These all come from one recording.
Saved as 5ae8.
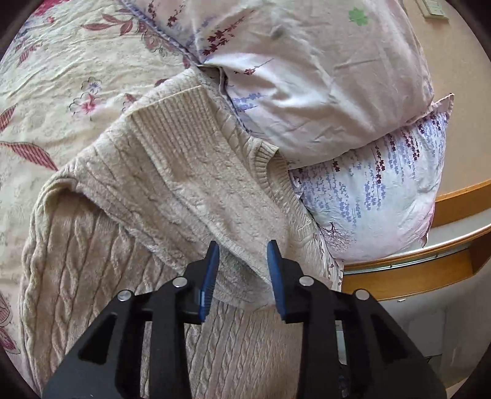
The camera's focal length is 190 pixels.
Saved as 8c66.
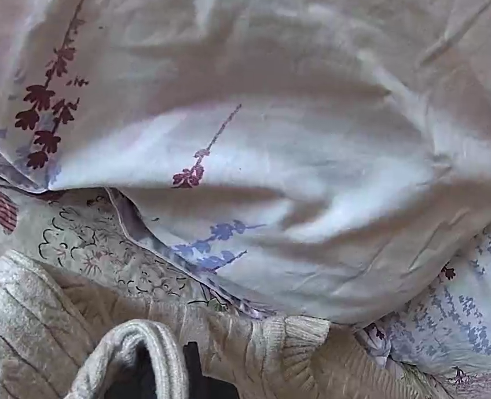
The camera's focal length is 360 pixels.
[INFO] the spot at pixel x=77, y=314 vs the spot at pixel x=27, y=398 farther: spot at pixel x=77, y=314
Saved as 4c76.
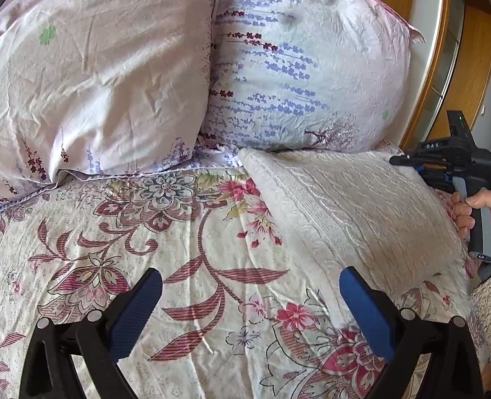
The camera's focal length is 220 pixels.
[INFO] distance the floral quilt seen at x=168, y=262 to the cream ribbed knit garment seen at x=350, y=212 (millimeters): 168
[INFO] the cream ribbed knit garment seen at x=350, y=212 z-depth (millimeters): 179
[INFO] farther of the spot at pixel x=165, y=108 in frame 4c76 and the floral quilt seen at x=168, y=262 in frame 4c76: spot at pixel x=165, y=108 in frame 4c76
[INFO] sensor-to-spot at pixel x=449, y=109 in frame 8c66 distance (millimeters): 118
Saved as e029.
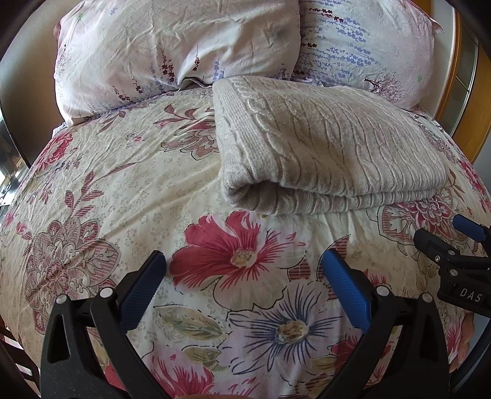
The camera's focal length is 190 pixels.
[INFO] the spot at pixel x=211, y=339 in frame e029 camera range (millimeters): 77
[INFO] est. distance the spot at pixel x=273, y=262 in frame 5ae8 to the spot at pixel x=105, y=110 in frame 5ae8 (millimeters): 159
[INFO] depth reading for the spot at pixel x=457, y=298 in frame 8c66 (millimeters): 240
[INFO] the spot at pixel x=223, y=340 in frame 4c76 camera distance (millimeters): 127
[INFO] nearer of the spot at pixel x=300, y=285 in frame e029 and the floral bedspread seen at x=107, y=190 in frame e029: spot at pixel x=300, y=285 in frame e029
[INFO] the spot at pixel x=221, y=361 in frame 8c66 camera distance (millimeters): 141
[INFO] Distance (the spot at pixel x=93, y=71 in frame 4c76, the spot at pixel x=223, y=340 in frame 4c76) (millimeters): 268
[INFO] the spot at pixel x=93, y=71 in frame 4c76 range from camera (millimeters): 147
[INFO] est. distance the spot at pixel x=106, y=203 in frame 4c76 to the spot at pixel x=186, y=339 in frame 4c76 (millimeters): 171
